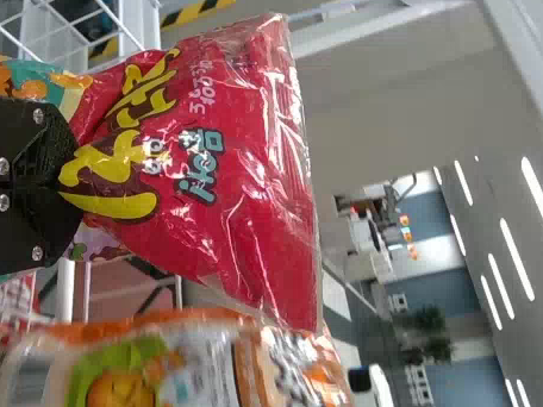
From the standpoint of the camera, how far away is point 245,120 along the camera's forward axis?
18.0 cm

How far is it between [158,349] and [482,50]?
154.8cm

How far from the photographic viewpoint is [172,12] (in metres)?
1.954

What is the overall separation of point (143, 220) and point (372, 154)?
1796mm

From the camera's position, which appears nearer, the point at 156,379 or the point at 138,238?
the point at 138,238

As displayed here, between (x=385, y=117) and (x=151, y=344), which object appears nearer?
(x=151, y=344)

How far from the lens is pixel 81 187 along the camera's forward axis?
163 millimetres

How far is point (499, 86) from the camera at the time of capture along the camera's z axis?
1.615 meters

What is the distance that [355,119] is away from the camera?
1719mm

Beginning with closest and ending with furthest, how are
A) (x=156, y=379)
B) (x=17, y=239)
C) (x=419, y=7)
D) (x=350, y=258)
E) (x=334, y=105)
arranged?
(x=17, y=239) → (x=156, y=379) → (x=419, y=7) → (x=334, y=105) → (x=350, y=258)

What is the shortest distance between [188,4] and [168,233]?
2.003 m

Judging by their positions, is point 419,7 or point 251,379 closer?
point 251,379

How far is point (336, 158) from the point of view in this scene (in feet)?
6.241

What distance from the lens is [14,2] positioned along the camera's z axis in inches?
67.74

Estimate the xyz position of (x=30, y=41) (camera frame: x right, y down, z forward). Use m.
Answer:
(-0.904, -0.611, 1.671)

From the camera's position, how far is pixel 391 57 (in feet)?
5.205

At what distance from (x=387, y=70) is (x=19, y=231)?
1581 millimetres

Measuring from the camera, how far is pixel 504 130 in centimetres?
180.7

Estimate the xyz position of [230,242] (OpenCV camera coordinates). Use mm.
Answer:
(-15, 14, 168)

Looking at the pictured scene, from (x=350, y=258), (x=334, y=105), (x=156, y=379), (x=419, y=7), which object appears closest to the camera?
(x=156, y=379)

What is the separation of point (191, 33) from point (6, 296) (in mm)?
1770

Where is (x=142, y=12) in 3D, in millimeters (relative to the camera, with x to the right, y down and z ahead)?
(-491, -730, 1723)

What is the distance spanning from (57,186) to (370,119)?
1.648m
